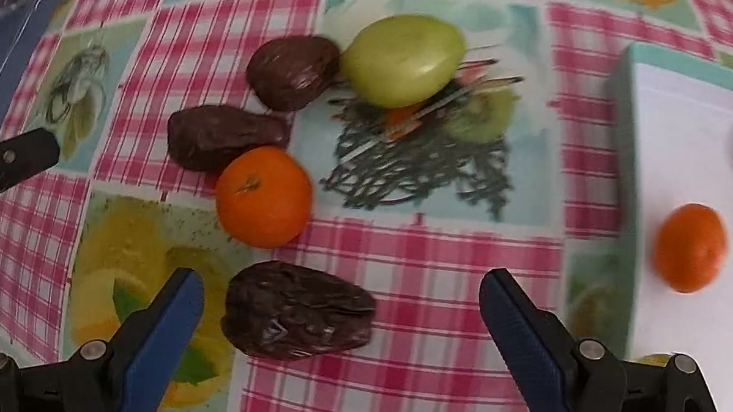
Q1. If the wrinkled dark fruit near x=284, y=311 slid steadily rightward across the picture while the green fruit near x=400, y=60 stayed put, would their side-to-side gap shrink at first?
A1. Yes.

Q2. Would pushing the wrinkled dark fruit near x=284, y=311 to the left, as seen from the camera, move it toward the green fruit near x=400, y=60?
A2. No.

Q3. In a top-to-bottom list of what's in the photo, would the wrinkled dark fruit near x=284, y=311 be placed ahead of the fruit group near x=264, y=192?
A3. No.

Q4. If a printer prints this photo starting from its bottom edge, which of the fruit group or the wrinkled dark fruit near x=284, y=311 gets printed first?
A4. The wrinkled dark fruit.

